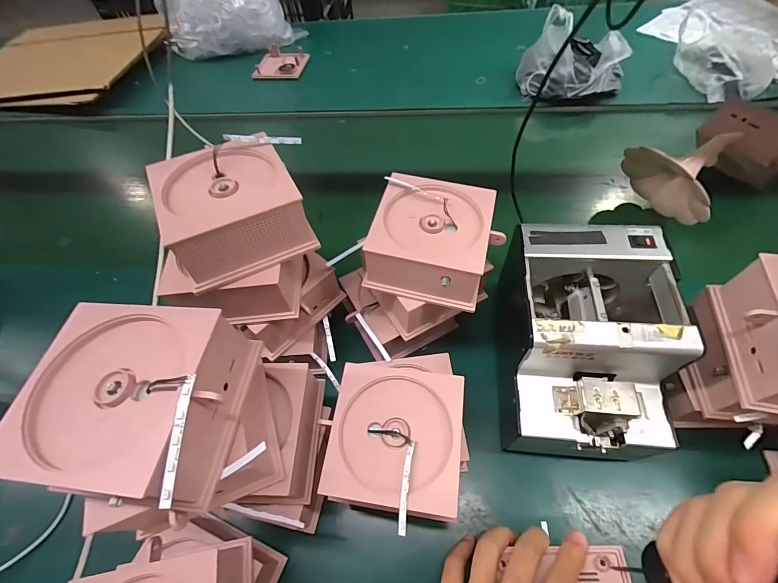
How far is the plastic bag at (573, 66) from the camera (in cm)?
70.1
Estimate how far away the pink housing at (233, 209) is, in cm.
31.6
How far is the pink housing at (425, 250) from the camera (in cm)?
35.4
